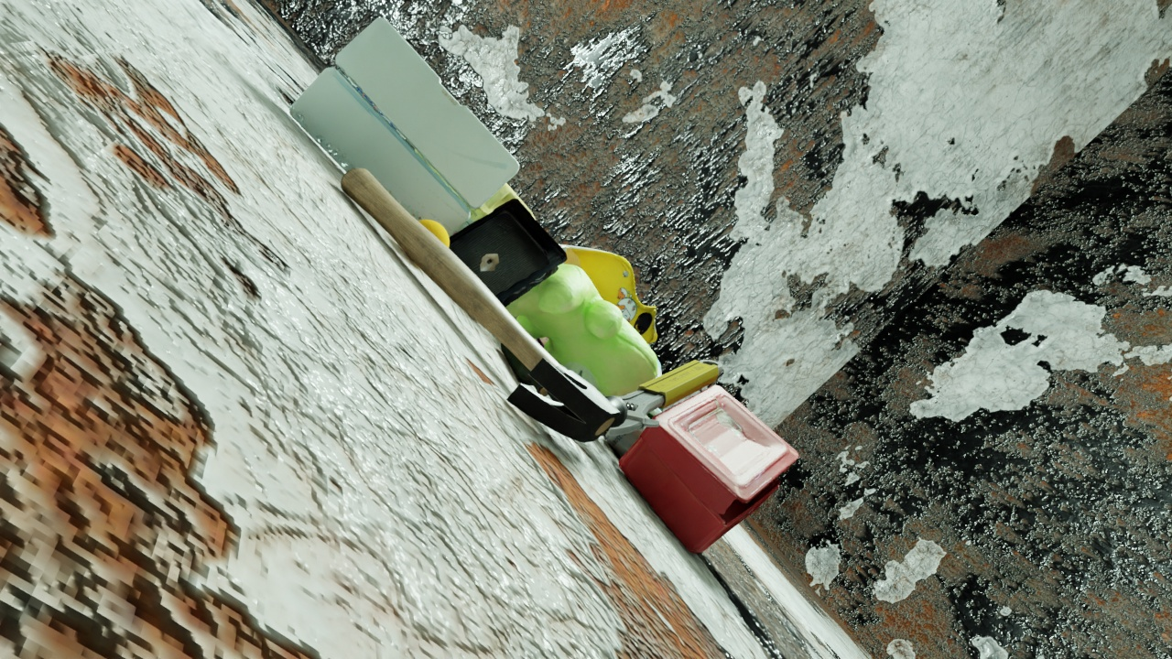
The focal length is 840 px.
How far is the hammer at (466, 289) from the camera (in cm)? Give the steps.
Opposite edges: (340, 181), (606, 431)
Actual size across the line of sight ≈ 29.4 cm
Size in pixels = √((606 − 340)² + (431 − 181)²) = 365 px
Depth = focal length × actual size ÷ size in pixels = 840 × 29.4 ÷ 365 = 67.7 cm
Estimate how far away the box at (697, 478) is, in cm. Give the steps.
Opposite edges: (653, 509), (759, 418)
Actual size across the line of sight ≈ 14.4 cm
Size in pixels = √((759 − 653)² + (509 − 418)²) = 140 px
Depth = focal length × actual size ÷ size in pixels = 840 × 14.4 ÷ 140 = 86.4 cm
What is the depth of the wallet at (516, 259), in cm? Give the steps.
Opposite edges: (478, 219), (537, 285)
Actual size across the line of sight ≈ 8.7 cm
Size in pixels = √((537 − 478)² + (285 − 219)²) = 89 px
Depth = focal length × actual size ÷ size in pixels = 840 × 8.7 ÷ 89 = 82.1 cm
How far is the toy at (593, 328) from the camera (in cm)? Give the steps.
Opposite edges: (539, 283), (637, 389)
Actual size across the line of sight ≈ 15.7 cm
Size in pixels = √((637 − 539)² + (389 − 283)²) = 144 px
Depth = focal length × actual size ÷ size in pixels = 840 × 15.7 ÷ 144 = 91.6 cm
